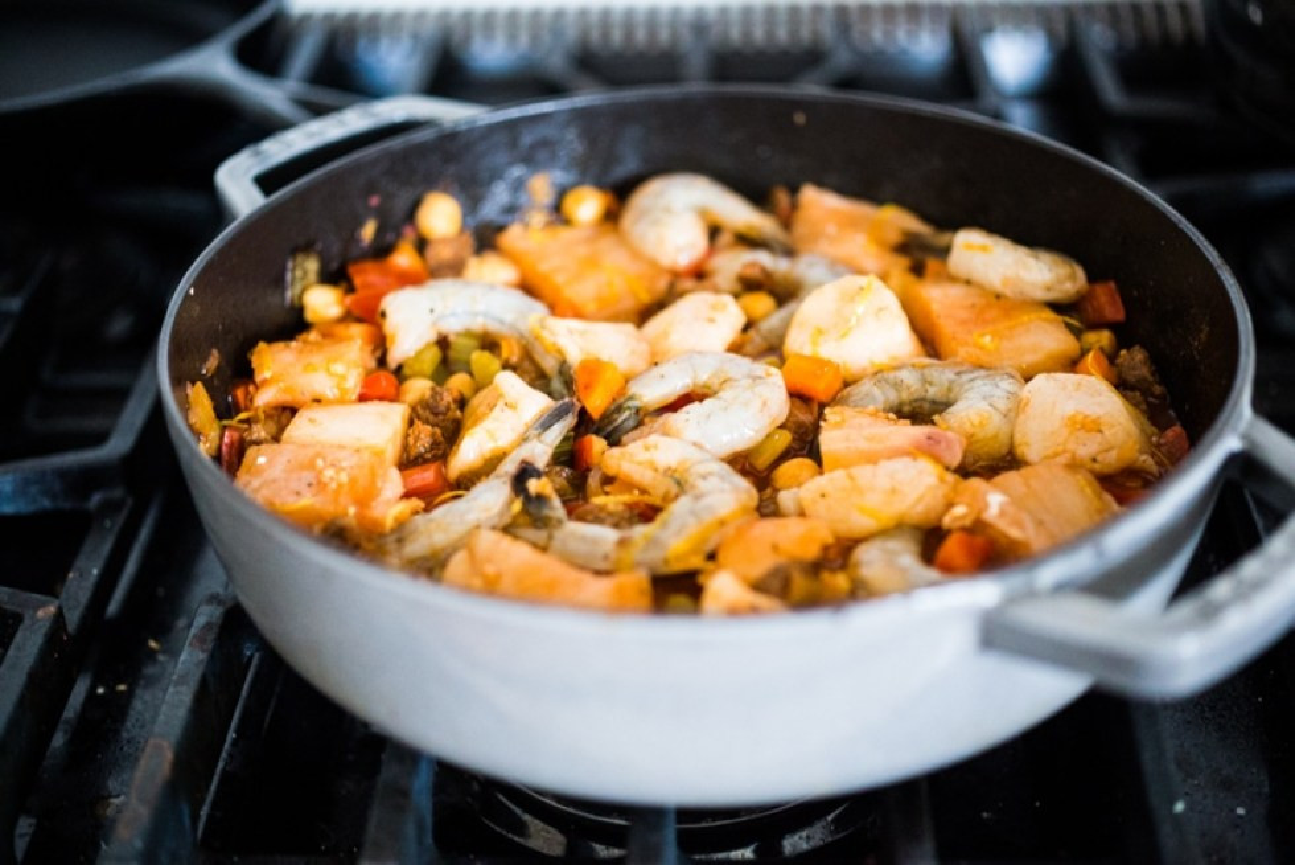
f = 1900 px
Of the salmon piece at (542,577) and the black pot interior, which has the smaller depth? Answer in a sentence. The salmon piece is closest.
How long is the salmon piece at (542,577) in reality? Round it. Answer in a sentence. I'd say 5 cm.
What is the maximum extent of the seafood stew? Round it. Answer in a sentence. It comes to about 27 cm.
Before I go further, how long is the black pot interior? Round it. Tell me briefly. 31 cm or so.
